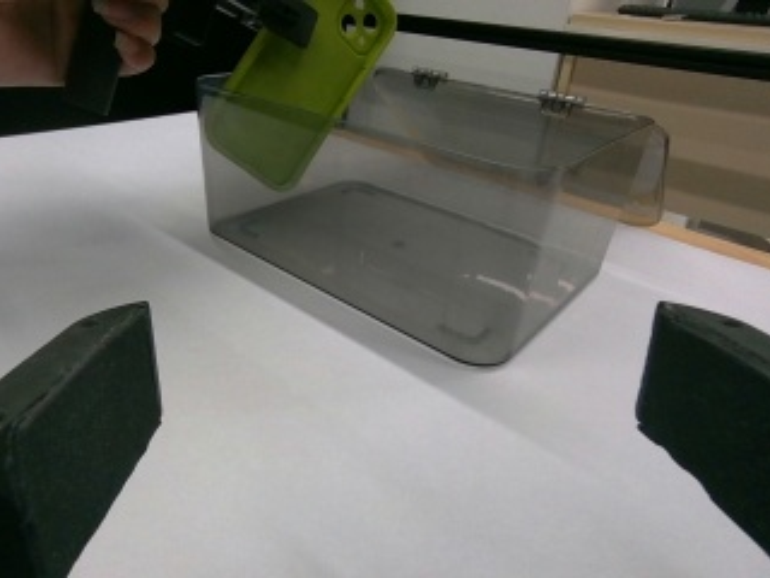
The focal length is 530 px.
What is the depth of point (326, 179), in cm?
26.4
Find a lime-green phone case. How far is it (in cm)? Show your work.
Location: (292, 85)
Edge pixels: (253, 43), (345, 104)
Apparent size = √((345 - 253)² + (104 - 43)²) = 110 px
True size ≈ 7.2 cm
Depth = focal length · true size / apparent size = 530 · 7.2 / 110 = 34.7 cm
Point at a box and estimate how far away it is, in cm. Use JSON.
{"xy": [455, 198], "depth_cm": 22.1}
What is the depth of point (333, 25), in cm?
34.2
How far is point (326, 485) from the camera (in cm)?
18.6
